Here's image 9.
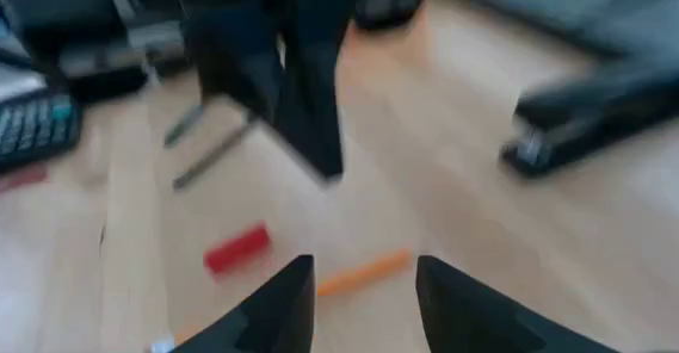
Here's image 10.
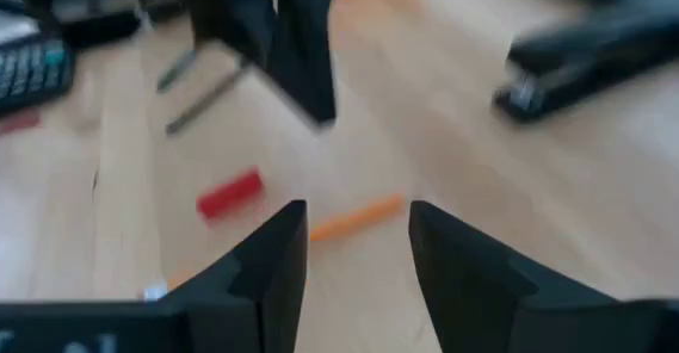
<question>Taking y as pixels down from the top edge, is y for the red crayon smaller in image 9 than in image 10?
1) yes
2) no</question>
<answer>2)</answer>
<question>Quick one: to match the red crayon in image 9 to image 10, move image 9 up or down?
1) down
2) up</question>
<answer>2)</answer>
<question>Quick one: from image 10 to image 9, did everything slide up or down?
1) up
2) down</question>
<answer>2)</answer>
